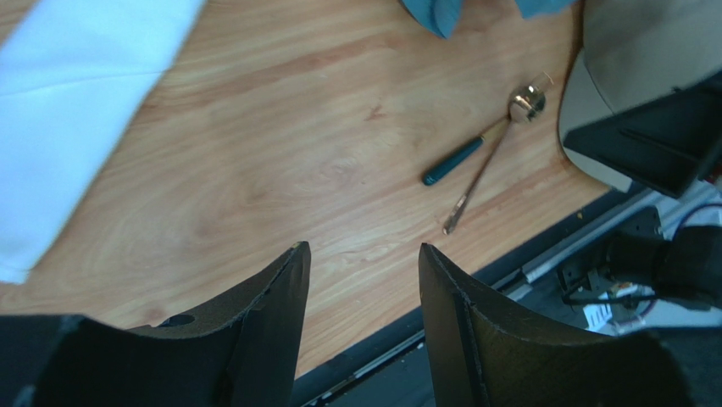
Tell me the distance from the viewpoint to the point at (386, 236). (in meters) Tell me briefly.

The z-distance from the camera to the point at (386, 236) is 0.372 meters.

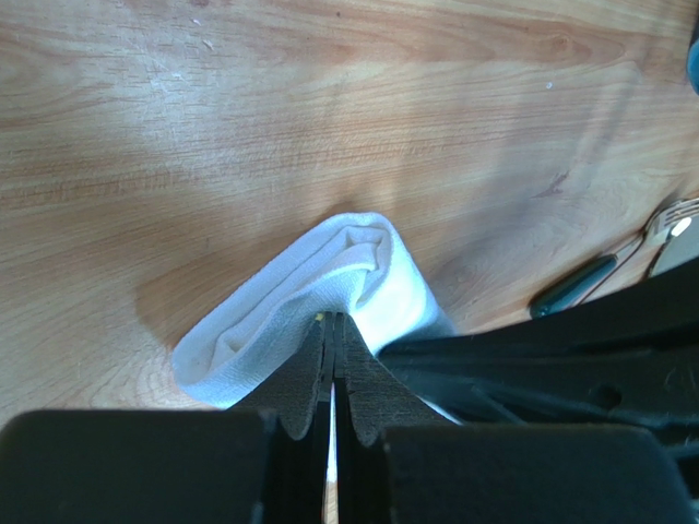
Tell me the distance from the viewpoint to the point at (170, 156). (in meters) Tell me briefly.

The z-distance from the camera to the point at (170, 156) is 0.108 meters.

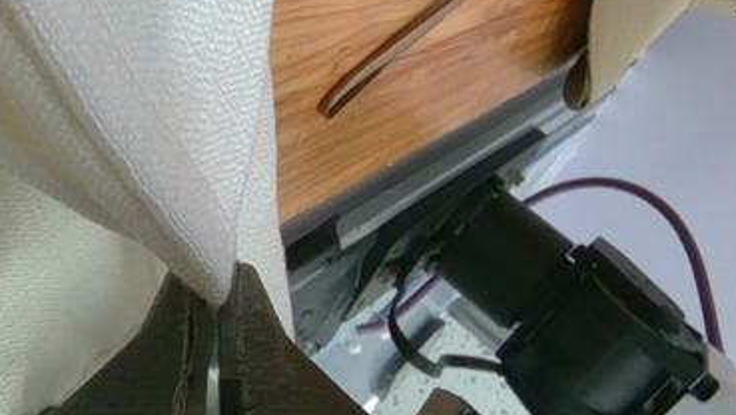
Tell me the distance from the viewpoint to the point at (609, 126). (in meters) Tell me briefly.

The z-distance from the camera to the point at (609, 126) is 0.778 meters.

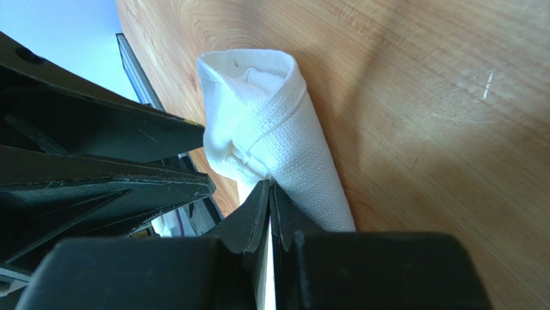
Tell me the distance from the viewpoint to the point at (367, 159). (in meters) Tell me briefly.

The z-distance from the camera to the point at (367, 159) is 0.100 meters.

